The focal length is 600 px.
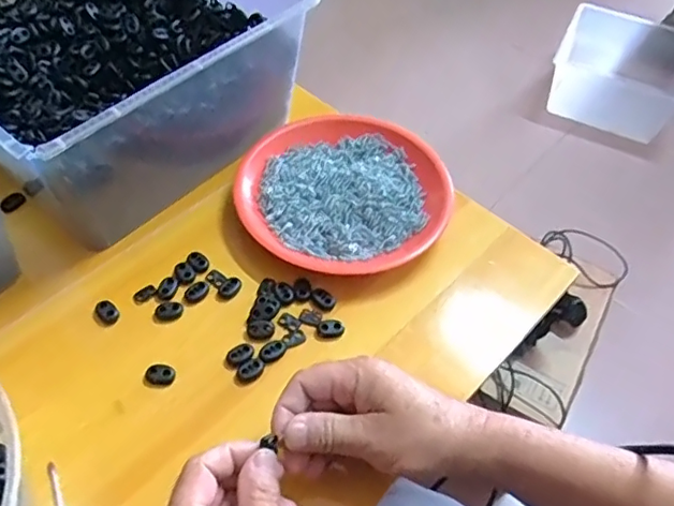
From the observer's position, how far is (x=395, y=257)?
1.697ft

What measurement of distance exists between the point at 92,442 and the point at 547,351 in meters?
0.58

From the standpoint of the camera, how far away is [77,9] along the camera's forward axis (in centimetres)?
60.9

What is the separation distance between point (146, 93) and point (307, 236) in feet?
0.57

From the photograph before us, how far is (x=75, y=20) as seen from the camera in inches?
23.71

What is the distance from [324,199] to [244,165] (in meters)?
0.08

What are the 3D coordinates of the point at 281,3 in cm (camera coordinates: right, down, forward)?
(-5.2, -23.7, 57.0)

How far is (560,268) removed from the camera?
21.26 inches

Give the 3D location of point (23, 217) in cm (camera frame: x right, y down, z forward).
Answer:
(-31.3, -3.6, 59.9)

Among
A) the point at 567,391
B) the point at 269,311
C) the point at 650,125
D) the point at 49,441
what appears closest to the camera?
the point at 49,441

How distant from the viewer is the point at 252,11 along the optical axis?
603 mm

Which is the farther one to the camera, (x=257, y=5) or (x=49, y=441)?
(x=257, y=5)

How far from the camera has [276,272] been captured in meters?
0.52

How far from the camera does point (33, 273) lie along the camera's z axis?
22.42 inches

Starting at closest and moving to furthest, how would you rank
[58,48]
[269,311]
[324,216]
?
[269,311] → [324,216] → [58,48]

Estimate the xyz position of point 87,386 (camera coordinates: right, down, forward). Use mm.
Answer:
(-185, 99, 446)

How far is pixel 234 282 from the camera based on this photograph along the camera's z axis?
0.51 meters

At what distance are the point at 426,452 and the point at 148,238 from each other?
12.37 inches

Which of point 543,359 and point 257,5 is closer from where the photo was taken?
point 257,5

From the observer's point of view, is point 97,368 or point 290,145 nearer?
point 97,368

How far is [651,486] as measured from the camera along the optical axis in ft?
1.12

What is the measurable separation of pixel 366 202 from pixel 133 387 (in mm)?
251

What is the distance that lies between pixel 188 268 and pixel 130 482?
176 mm
